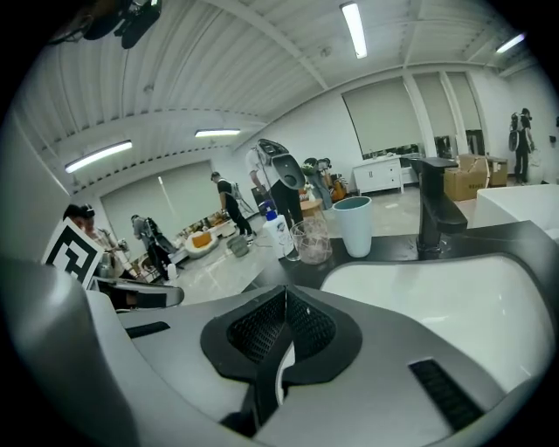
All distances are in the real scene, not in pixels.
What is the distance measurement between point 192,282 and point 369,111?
16.736 feet

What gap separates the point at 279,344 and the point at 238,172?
5.443 metres

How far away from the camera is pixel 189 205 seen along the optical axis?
345.9 centimetres

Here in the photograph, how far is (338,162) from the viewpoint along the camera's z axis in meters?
3.081

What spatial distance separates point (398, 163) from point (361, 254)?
2.954 metres

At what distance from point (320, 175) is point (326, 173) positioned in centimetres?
79.7

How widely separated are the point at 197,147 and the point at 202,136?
68.1cm

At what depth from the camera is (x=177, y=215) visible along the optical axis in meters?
3.198

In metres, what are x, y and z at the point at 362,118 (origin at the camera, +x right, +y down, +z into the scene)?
(1.794, -2.456, 2.344)

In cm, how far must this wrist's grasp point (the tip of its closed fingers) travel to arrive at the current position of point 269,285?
21.8

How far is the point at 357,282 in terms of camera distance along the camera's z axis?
0.234m

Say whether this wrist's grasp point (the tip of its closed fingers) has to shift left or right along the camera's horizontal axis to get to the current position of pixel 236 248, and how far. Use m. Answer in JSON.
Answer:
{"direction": "left", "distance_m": 0.866}

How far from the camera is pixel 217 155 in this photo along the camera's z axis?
406.2 cm

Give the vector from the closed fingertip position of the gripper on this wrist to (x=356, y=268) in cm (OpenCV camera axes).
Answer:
(16.3, 4.8, 15.8)

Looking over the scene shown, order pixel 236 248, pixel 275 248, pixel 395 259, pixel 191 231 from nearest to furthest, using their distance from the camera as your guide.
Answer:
pixel 395 259
pixel 275 248
pixel 236 248
pixel 191 231

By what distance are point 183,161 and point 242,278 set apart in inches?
154.33

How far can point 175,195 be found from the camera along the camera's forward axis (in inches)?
123.08

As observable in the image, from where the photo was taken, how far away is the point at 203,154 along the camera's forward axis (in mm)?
3644

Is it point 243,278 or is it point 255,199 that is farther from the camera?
point 255,199

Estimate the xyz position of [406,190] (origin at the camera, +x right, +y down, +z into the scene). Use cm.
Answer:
(255.8, -68.7, 218.7)

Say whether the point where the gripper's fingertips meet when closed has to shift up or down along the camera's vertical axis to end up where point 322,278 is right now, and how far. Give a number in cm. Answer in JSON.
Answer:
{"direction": "down", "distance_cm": 6.5}

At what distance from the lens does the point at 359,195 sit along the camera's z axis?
2.651 metres

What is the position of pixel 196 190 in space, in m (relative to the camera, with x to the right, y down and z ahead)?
(-2.825, -1.022, 3.652)

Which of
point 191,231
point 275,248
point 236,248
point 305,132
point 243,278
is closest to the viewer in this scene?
point 275,248

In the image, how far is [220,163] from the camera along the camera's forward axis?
13.630 ft

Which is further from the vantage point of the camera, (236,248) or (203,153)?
(203,153)

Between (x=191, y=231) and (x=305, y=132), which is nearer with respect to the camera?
(x=305, y=132)
